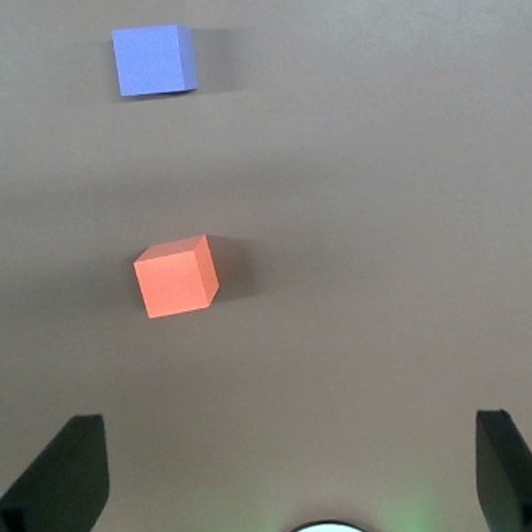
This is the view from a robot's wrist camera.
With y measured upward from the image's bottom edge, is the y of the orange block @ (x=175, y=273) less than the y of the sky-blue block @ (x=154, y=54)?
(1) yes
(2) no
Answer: (1) yes
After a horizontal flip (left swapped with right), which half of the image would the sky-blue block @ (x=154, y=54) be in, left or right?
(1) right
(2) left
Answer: (1) right
